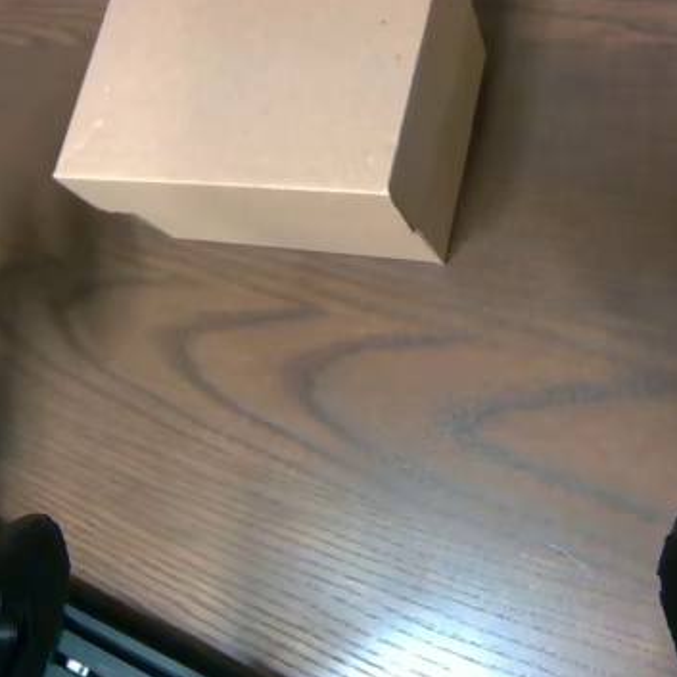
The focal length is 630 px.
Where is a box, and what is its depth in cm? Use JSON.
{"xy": [269, 133], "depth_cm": 28.4}
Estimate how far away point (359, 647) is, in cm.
31.9
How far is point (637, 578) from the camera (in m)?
0.280
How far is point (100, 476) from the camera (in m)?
0.405
